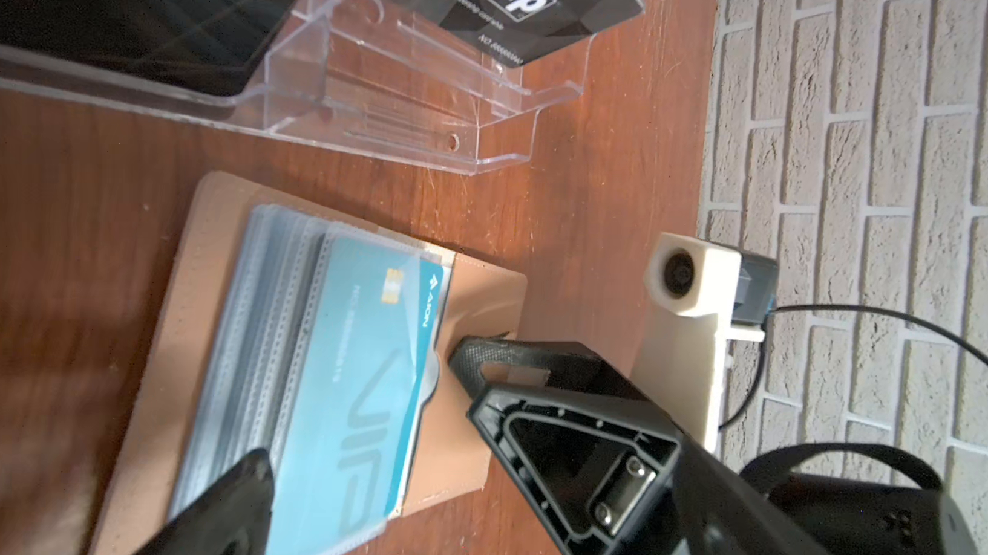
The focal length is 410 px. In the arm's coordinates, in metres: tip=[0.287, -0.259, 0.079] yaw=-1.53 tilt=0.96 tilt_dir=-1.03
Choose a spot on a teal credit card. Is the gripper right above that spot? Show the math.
Teal credit card: at (375, 311)
Spot straight below the gripper: (336, 399)
Gap right in the image ≈ 0.014 m
Gap up in the image ≈ 0.023 m
Image right, in the arm's axes = (cos(yaw), sin(yaw)) = (cos(-1.53), sin(-1.53)) = (0.041, -0.999)
Image up, in the arm's axes = (-sin(yaw), cos(yaw)) = (0.999, 0.041)
Move = gap right · image right + gap up · image up = 0.014 · (0.041, -0.999) + 0.023 · (0.999, 0.041) = (0.024, -0.013) m
New position = tip + move = (0.287, -0.259) + (0.024, -0.013) = (0.311, -0.272) m
Distance to move = √(0.024² + (-0.013)²) = 0.027 m
Lined up (within 0.02 m)? 0.027 ≥ 0.02, so no
